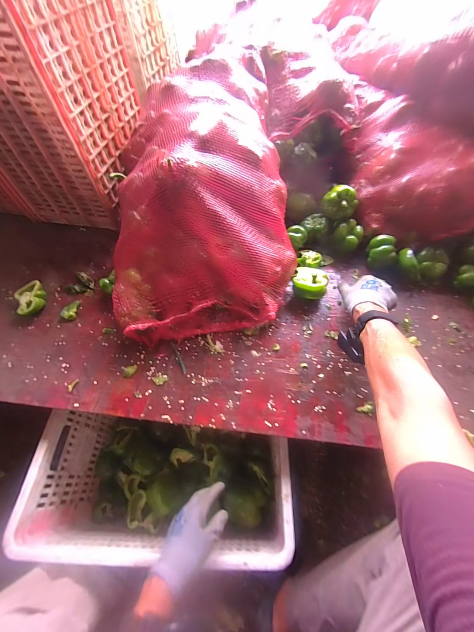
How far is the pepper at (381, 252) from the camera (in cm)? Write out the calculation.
Edge pixels: (381, 234), (381, 268)
Physical span ≈ 8.3 cm
Span in pixels = 268 − 234 = 34 px
Focal length ≈ 260 px
Distance = focal length × physical span / span in pixels = 260 × 8.3 / 34 = 63.5 cm
